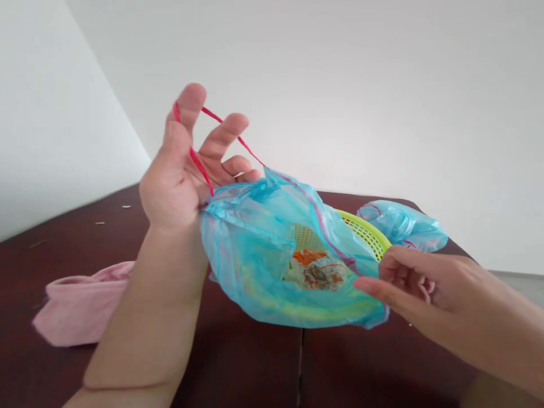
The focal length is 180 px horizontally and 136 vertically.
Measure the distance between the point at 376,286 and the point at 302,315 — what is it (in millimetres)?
85

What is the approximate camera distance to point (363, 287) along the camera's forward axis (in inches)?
5.88

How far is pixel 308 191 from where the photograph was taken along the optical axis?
18.7 cm

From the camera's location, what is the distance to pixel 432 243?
0.417m

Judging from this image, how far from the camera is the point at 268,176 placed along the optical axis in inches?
7.97

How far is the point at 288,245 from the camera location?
0.298 meters

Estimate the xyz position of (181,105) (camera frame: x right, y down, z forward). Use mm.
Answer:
(-77, -114, 167)

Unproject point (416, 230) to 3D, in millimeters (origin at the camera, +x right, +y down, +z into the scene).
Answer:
(352, 89, 379)

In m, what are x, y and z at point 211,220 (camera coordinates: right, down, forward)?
(-0.059, 0.022, 0.190)

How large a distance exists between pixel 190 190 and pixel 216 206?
0.102 ft

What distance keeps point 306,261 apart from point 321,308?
13.6 cm

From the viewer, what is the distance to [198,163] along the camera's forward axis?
0.185 m

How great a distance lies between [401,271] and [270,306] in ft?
0.498

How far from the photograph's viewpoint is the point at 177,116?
171 millimetres

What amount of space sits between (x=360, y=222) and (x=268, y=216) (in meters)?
0.196

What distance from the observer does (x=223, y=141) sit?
0.184 meters

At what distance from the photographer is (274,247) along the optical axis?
284mm
